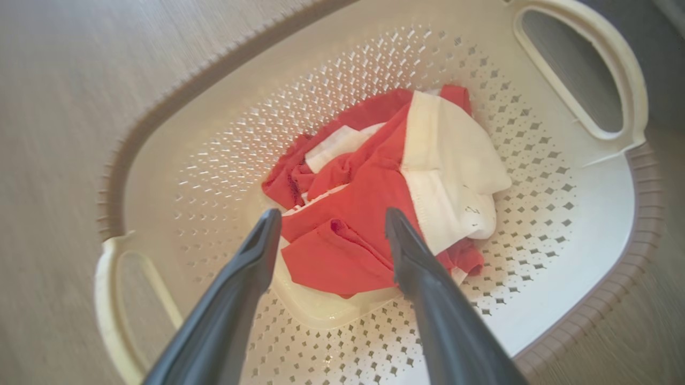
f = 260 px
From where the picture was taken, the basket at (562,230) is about 17.9cm away.
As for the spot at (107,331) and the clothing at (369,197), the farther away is the clothing at (369,197).
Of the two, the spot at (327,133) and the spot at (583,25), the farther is the spot at (327,133).
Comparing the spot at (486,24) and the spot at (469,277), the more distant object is the spot at (469,277).
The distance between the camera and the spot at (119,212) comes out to 15.7cm.
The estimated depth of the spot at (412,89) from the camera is 24.1cm.
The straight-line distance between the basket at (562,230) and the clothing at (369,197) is 13.7cm.
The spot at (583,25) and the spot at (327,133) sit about 19.2cm from each other.
